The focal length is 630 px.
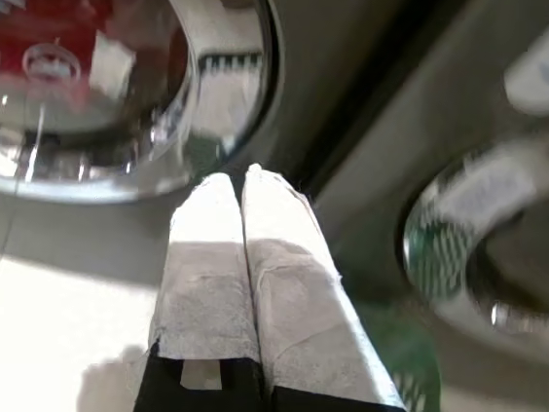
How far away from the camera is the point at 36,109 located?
2.079 ft

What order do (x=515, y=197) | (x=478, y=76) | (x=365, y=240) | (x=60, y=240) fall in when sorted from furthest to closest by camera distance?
(x=60, y=240) > (x=365, y=240) > (x=515, y=197) > (x=478, y=76)

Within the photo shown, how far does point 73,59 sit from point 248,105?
16.6 cm

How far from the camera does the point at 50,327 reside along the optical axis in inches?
39.75

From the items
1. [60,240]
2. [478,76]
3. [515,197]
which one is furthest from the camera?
[60,240]

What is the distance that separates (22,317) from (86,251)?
0.173 meters

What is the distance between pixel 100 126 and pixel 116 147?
0.035 metres

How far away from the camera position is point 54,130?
0.665 m

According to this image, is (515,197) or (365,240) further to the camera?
(365,240)

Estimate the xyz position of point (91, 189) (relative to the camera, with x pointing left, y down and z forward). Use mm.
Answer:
(226, -21, 748)

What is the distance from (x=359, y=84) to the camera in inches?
23.14

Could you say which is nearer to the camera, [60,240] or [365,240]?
[365,240]

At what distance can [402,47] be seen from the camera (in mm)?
530

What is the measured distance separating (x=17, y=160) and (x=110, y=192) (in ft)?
0.384

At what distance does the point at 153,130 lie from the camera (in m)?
0.642

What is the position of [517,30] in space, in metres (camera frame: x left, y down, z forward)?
(-0.156, -0.115, 0.437)

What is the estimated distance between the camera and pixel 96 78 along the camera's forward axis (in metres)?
0.580

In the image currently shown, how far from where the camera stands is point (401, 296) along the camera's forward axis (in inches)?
32.83

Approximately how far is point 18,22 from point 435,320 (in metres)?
0.625

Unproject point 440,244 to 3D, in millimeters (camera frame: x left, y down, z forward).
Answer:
(-168, 40, 684)

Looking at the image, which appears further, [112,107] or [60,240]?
[60,240]

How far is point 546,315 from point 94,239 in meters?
0.602

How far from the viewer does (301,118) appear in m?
0.606
